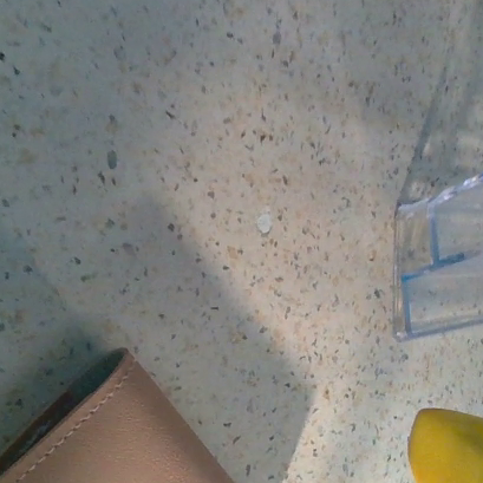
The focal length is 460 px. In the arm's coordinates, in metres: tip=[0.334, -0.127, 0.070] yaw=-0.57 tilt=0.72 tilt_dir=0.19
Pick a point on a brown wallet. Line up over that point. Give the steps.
Brown wallet: at (122, 475)
Going straight down, the gripper lands at: (118, 386)
Offset right in the image ≈ 0.002 m
Offset up in the image ≈ -0.026 m
Image right, in the arm's axes = (cos(yaw), sin(yaw)) = (cos(-0.57), sin(-0.57)) = (0.842, -0.540)
Image up, in the arm's axes = (-sin(yaw), cos(yaw)) = (0.540, 0.842)
Move = offset right × image right + offset up × image up = 0.002 × (0.842, -0.540) + (-0.026) × (0.540, 0.842) = (-0.012, -0.023) m
New position = tip + move = (0.334, -0.127) + (-0.012, -0.023) = (0.322, -0.150) m
Length of the move = √((-0.012)² + (-0.023)²) = 0.026 m
Already lined up (within 0.02 m)? 0.026 ≥ 0.02, so no
